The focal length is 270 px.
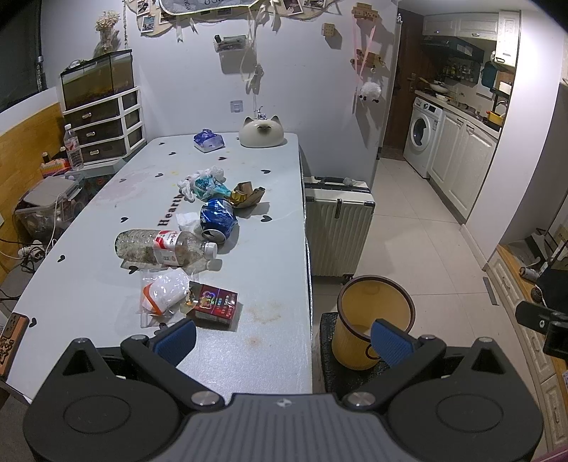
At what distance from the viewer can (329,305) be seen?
1.35 meters

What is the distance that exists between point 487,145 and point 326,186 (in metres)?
1.46

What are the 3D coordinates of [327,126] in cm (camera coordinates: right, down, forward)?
(19.8, -59.4, 107.1)

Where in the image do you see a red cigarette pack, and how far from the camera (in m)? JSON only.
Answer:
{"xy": [215, 304], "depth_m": 0.411}

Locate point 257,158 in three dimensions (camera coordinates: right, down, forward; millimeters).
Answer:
(-91, -355, 885)

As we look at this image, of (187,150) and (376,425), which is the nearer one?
(376,425)

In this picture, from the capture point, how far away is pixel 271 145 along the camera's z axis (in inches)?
37.62

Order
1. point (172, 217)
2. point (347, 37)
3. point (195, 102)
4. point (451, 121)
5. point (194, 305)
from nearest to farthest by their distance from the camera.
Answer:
point (194, 305) < point (172, 217) < point (347, 37) < point (195, 102) < point (451, 121)

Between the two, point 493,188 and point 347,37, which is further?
point 493,188

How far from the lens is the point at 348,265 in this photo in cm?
136.1

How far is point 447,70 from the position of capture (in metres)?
2.11

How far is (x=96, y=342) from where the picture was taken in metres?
0.37

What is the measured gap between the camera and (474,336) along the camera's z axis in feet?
3.87

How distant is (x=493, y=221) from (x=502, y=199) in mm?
178

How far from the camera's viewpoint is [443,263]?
159.5cm

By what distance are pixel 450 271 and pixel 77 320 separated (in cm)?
192.3

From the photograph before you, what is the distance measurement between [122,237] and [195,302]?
0.24 m

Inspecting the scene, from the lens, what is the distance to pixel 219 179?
2.442 ft

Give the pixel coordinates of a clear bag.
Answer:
(162, 291)
